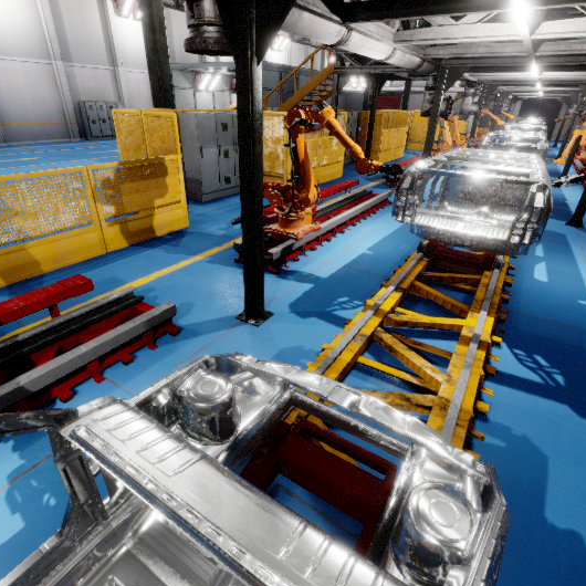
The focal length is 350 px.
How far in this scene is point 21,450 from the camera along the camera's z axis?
9.16 feet

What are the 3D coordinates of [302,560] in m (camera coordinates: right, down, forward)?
(0.03, 0.80, 1.04)

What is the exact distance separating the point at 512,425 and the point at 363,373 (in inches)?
55.2

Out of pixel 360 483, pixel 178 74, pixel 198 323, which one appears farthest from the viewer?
pixel 178 74

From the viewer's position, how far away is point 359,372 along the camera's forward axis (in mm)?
3766

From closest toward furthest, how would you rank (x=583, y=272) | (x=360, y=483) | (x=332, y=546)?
(x=332, y=546) → (x=360, y=483) → (x=583, y=272)

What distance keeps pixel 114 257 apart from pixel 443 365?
5.58 m

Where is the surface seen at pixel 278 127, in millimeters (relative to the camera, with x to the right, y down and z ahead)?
(-431, -4747, 10272)

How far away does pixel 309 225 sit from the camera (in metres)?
6.69

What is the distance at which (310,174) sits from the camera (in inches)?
230

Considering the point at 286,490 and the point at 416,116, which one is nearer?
the point at 286,490

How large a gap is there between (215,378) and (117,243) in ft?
18.1

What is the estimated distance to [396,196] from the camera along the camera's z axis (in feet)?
16.3

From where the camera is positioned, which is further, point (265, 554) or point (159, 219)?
point (159, 219)

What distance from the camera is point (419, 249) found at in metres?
6.13

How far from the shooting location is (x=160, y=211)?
284 inches

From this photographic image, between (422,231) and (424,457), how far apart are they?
495cm

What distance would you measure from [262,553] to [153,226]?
7.03m

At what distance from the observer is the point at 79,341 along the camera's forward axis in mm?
3916

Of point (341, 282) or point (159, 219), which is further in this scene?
point (159, 219)

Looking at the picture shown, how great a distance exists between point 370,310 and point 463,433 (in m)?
1.88

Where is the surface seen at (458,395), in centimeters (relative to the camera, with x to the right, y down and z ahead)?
(147, 91, 314)

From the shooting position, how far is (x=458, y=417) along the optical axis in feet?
9.73
